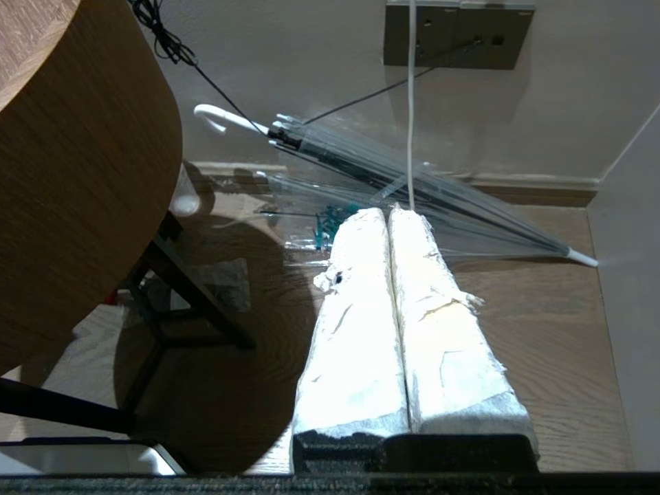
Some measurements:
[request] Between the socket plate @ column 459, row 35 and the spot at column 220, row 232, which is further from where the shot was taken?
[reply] the spot at column 220, row 232
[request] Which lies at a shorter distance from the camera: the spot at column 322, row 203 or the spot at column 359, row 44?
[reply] the spot at column 359, row 44
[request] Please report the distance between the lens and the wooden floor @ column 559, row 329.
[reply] roughly 72.9 centimeters
